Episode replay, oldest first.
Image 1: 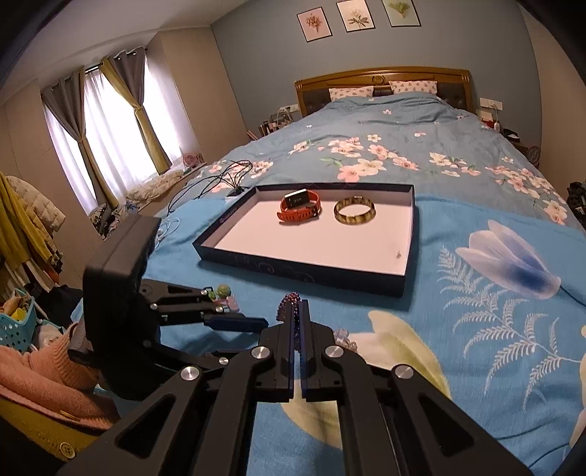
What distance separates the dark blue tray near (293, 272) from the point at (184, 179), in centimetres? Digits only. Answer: 239.6
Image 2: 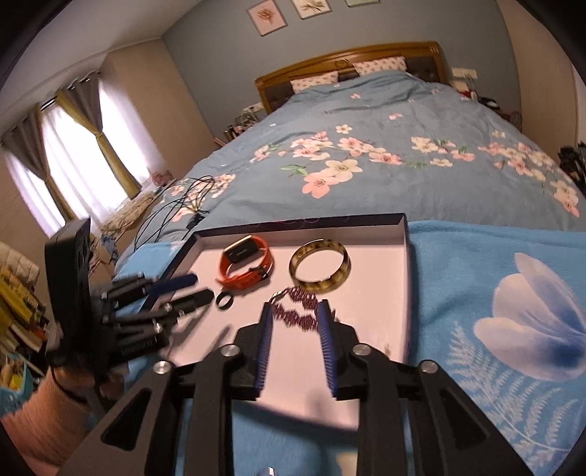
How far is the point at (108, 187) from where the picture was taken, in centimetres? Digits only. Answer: 175.2
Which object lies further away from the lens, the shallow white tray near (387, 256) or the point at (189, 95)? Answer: point at (189, 95)
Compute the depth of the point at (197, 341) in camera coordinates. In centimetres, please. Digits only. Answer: 21.5
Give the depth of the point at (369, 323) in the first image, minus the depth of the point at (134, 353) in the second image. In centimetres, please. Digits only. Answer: 6.7
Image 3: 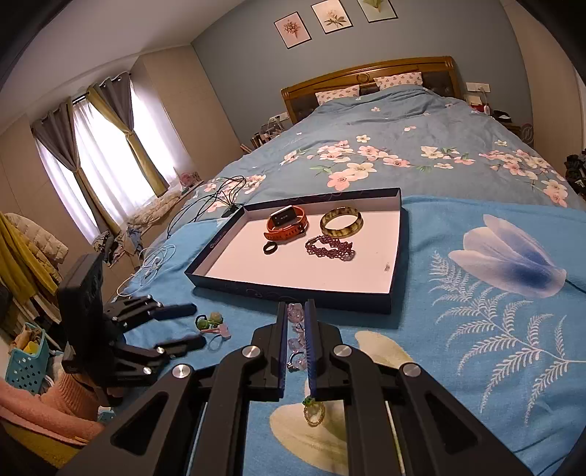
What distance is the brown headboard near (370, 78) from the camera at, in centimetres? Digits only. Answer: 151.2
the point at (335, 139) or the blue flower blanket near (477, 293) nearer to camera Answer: blue flower blanket near (477, 293)
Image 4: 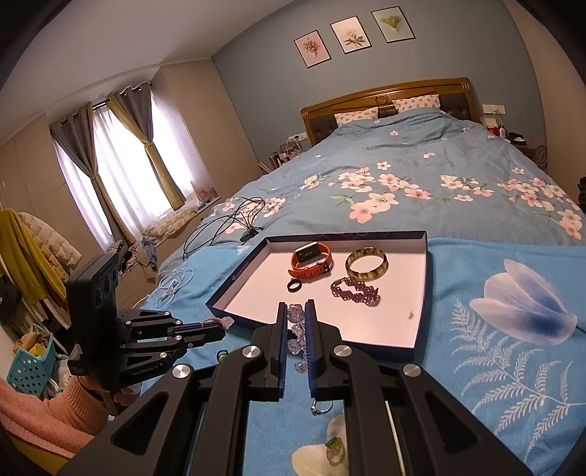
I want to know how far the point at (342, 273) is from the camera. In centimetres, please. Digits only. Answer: 32.2
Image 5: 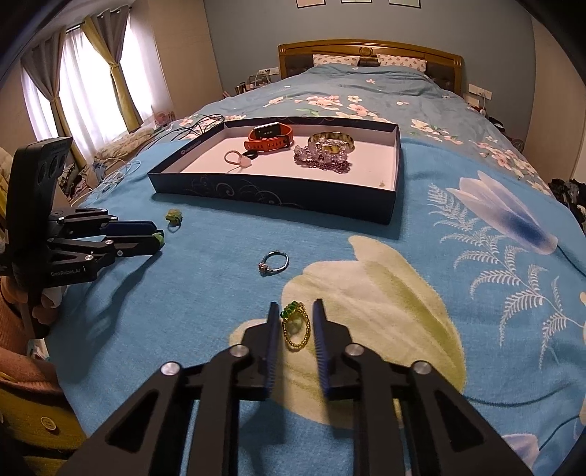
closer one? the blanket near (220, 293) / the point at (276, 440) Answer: point at (276, 440)
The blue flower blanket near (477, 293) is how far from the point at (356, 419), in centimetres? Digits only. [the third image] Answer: 19.4
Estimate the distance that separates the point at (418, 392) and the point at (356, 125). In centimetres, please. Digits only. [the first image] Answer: 121.9
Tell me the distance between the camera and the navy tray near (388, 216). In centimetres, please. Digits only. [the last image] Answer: 16.2
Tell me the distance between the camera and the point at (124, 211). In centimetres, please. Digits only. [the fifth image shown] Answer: 24.9
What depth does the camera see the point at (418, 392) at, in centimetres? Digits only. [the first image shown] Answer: 5.4
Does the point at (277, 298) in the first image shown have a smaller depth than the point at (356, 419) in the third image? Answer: No.
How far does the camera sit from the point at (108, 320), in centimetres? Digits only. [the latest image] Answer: 13.7
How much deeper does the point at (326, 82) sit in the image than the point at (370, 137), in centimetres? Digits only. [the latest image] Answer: 74.6
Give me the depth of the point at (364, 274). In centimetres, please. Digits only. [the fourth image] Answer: 29.2
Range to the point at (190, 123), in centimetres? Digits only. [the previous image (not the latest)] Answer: 207.7
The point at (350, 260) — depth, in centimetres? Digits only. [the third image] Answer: 26.2
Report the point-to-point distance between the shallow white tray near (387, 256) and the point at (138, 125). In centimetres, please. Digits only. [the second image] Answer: 270.2
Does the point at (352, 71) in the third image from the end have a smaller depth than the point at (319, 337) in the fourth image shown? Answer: No.
